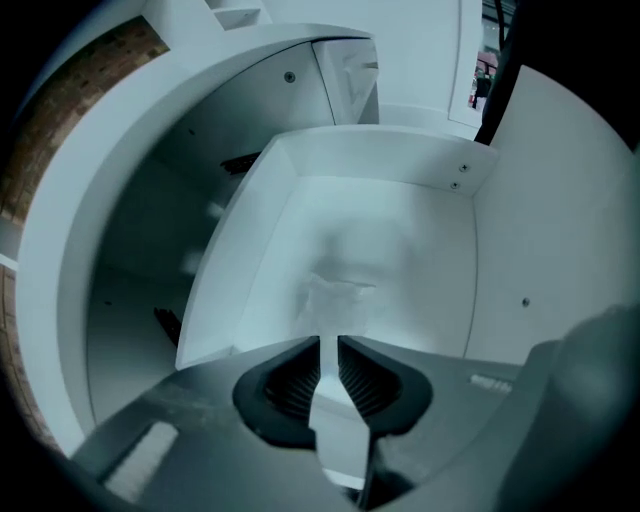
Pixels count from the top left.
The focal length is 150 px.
Question: Guess how far the open desk drawer at (440, 249) is from the lens. Use cm. Use a full sentence.
Answer: Along the camera's viewing axis, the open desk drawer at (440, 249) is 15.0cm out.

Question: I want to know how far the point at (232, 339) is from the camera. Use cm. Use a full sentence.
Answer: The estimated depth of the point at (232, 339) from the camera is 19.1cm.

Question: Along the viewing direction, how far away is the point at (341, 178) (cm)? Use a full sentence.
Answer: Measured from the camera, the point at (341, 178) is 21.1cm away.

Question: Tell me the distance between the point at (404, 150) and the open desk drawer at (440, 249). Use cm. Use a full sentence.
Answer: Taking depth into account, the point at (404, 150) and the open desk drawer at (440, 249) are 12.1cm apart.

Question: distance camera the point at (249, 341)
Use cm. Use a full sentence.
Answer: Looking through the camera, the point at (249, 341) is about 18.8cm away.

Question: Is the point at (225, 285) or the point at (404, 150) the nearer one? Use a full sentence.
Answer: Between the point at (225, 285) and the point at (404, 150), the one more in the foreground is the point at (404, 150).

Question: Estimate the distance between the camera and the point at (389, 198). Use cm. Use a full sentence.
Answer: In this image, the depth of the point at (389, 198) is roughly 18.2cm.

Question: How far is the point at (327, 140) from me, looking through this camera (cm)? Use a full sentence.
Answer: The distance from the camera to the point at (327, 140) is 15.9cm.

